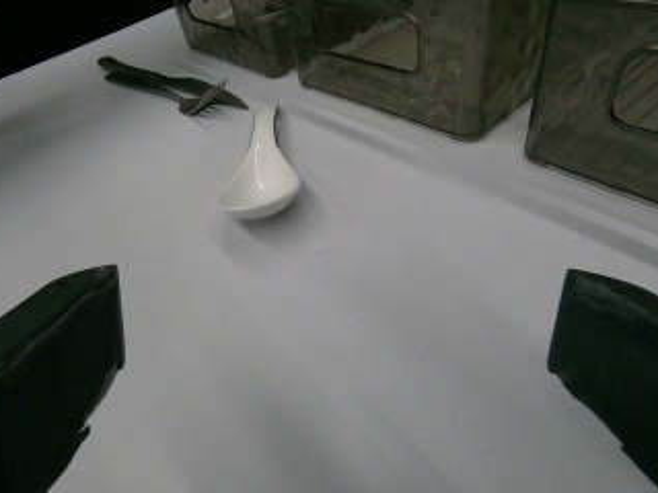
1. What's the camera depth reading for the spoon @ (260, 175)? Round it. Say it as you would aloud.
Twenty-four centimetres.
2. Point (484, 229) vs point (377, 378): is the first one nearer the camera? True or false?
False.
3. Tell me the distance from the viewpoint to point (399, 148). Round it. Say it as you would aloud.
Twenty-five centimetres.
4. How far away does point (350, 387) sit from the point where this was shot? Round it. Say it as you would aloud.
Sixteen centimetres.
